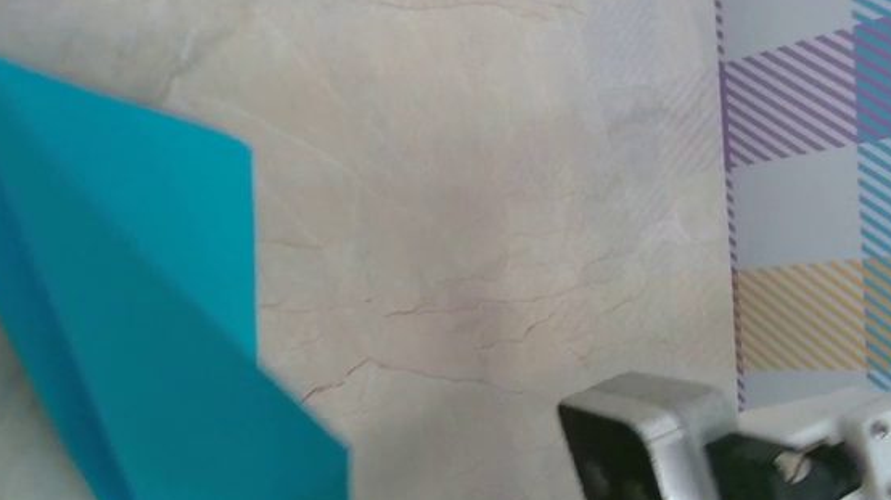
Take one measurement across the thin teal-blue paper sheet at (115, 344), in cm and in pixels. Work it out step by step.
Actual size ≈ 5.6 cm
Endpoints: (36, 385), (252, 275)
Size in the image = √((252 − 36)² + (385 − 275)²) = 242 px
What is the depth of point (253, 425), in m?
0.158
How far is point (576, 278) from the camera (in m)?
0.291
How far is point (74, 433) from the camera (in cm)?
12.7
